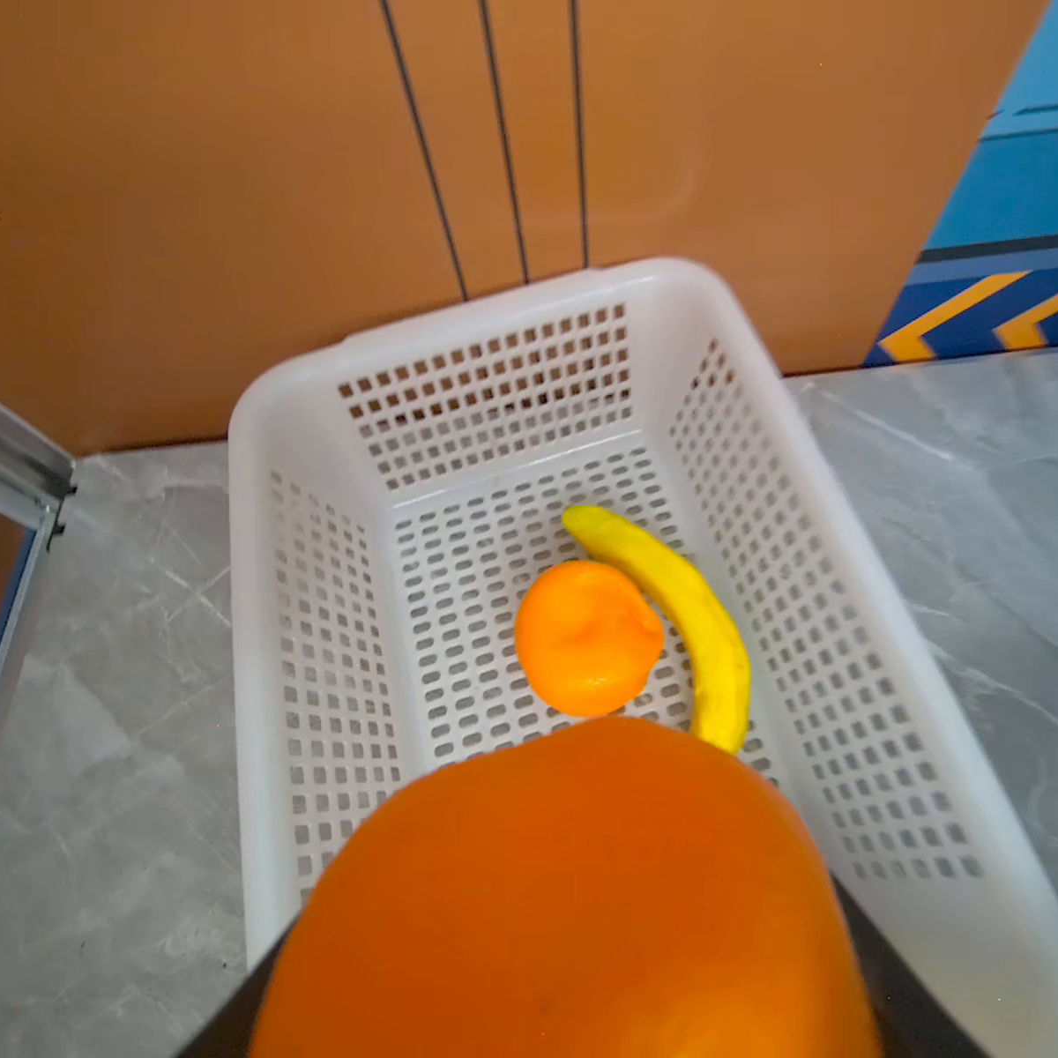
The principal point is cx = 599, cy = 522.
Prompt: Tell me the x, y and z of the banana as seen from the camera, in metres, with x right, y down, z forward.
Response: (0.012, 0.008, 0.339)

